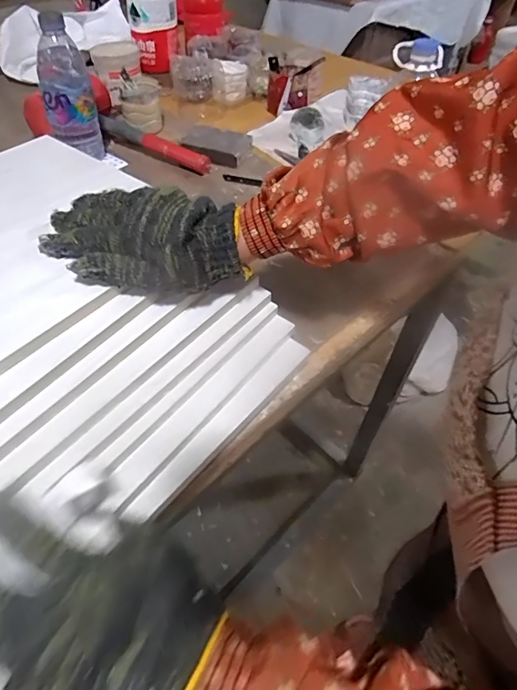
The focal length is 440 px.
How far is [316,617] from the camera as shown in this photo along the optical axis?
1039mm

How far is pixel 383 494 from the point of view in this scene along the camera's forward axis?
119.9 centimetres

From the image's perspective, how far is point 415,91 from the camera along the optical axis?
29.0 cm

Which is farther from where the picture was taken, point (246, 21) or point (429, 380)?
point (246, 21)

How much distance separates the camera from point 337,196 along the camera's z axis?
324mm

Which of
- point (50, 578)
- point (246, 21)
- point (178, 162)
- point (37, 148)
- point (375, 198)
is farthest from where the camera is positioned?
point (246, 21)

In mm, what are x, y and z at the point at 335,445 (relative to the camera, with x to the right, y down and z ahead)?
(207, 267, 1274)

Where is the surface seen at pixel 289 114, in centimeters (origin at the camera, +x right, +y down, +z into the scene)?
(5.4, -40.2, 73.7)

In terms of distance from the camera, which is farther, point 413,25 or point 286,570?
point 413,25

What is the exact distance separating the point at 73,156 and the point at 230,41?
0.55m

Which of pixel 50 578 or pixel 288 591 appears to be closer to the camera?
pixel 50 578

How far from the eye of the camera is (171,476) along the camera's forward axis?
13.17 inches

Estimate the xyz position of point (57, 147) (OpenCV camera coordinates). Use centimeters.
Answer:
(-23.0, -22.6, 47.2)

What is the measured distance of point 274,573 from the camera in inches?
42.75

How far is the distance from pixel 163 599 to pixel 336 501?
3.227ft

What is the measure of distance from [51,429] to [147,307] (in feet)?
0.38

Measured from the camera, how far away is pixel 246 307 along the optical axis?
1.305ft

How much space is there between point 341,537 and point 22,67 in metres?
1.25

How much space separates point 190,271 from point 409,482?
1.06 m

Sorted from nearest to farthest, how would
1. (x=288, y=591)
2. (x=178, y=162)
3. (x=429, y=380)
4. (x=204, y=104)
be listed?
(x=178, y=162) → (x=204, y=104) → (x=288, y=591) → (x=429, y=380)

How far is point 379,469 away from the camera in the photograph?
123.3cm

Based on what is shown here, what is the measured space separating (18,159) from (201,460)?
1.231 ft

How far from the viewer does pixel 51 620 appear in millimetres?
235
